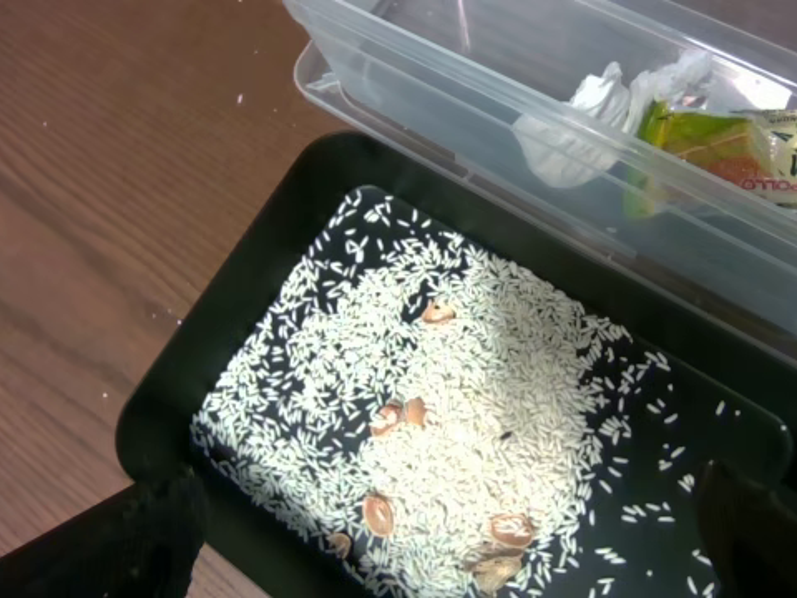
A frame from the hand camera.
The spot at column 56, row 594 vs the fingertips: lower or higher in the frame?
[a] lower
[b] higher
a
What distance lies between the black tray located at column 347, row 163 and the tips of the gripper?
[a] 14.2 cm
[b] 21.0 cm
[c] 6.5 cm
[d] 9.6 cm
b
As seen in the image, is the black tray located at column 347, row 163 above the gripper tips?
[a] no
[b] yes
b
